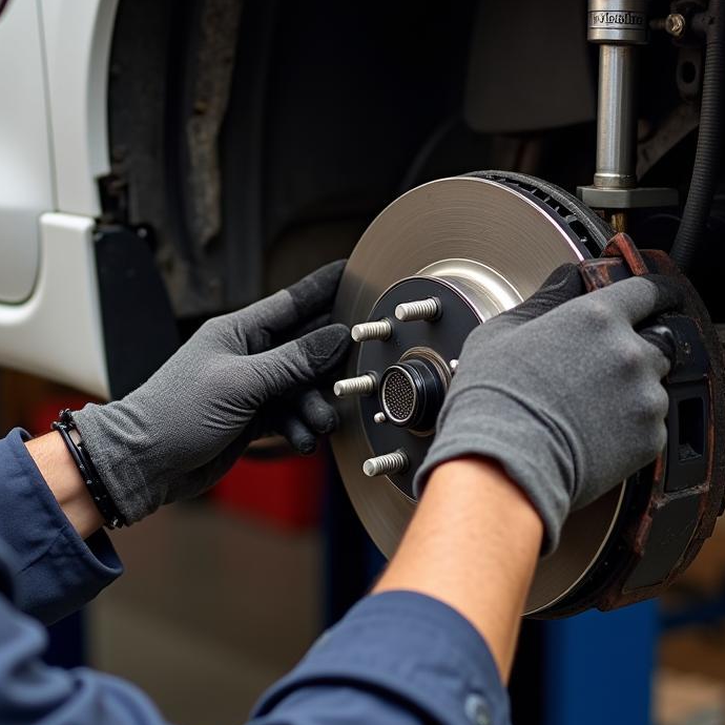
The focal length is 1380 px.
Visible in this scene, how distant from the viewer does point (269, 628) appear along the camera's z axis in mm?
3877

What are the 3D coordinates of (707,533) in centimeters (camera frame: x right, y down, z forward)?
(21, 10, 85)

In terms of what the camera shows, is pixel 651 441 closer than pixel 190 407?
Yes

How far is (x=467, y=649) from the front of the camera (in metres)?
0.63

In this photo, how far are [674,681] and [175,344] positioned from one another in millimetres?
2009

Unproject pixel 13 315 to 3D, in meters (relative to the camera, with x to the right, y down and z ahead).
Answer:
(-0.32, -0.04, 1.25)

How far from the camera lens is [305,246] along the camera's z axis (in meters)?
1.28

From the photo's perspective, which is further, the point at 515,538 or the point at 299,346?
the point at 299,346

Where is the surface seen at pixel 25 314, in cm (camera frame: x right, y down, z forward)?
(-31, -4, 124)

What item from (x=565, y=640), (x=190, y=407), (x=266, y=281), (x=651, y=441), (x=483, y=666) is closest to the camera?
(x=483, y=666)

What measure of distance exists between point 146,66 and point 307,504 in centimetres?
355

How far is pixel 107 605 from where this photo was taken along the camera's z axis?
4.10 m

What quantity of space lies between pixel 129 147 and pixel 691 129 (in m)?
0.47

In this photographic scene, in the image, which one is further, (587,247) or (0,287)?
(0,287)

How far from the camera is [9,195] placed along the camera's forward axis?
4.05 feet

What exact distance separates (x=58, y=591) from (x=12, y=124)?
0.47 m

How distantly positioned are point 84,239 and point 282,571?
332 centimetres

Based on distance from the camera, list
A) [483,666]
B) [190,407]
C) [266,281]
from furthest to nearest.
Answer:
[266,281] > [190,407] > [483,666]

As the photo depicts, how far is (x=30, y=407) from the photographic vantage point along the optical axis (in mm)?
4836

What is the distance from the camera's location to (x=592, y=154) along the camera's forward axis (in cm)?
116

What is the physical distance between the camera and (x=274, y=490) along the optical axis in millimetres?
4644

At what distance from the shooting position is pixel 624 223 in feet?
2.94

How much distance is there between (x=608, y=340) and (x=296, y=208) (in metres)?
0.55
